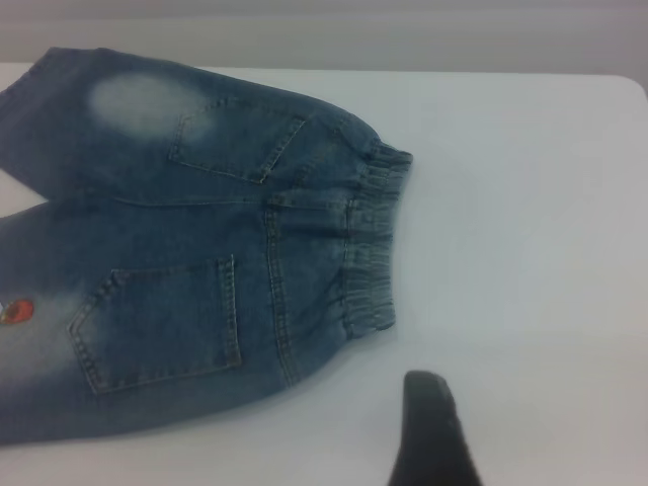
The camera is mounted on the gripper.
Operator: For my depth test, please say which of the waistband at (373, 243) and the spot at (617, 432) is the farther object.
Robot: The waistband at (373, 243)
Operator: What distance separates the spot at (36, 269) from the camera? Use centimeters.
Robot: Approx. 53.3 cm
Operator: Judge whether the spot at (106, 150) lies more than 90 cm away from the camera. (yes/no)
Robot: No
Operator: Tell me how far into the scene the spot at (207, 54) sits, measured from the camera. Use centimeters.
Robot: Approx. 81.6 cm
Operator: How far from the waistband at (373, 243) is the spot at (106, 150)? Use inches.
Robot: Approx. 11.7 in
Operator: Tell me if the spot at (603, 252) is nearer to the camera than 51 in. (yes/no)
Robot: Yes
